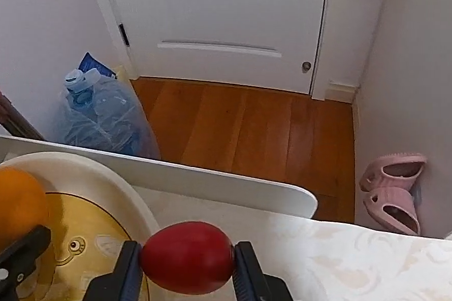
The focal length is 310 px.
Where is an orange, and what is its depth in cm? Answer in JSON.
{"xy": [7, 203], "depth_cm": 16.2}
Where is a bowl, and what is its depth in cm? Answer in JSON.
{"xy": [97, 210], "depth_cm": 20.3}
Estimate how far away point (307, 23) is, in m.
0.902
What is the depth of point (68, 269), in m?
0.187
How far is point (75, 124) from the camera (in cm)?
75.0
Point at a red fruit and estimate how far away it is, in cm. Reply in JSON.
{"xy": [188, 258], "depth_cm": 10.3}
